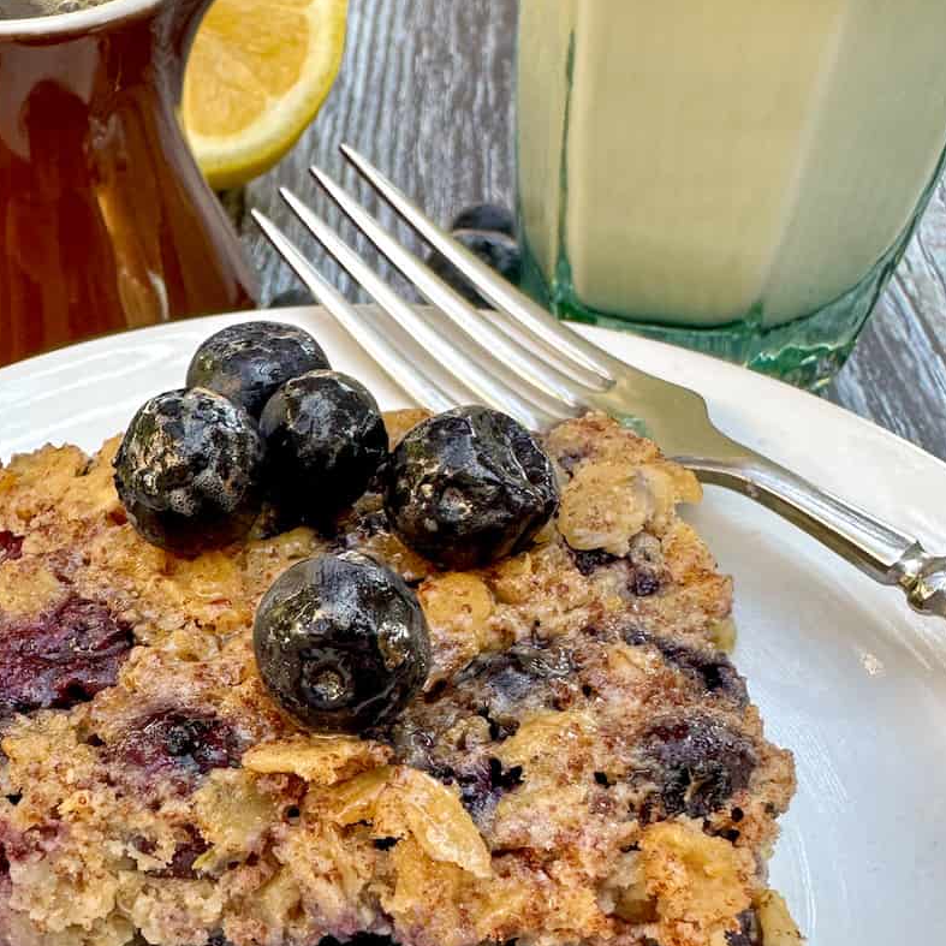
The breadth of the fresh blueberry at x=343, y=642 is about 16 millimeters.
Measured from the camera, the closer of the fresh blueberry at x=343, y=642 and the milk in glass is the fresh blueberry.
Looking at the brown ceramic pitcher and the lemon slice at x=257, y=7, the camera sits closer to the brown ceramic pitcher.
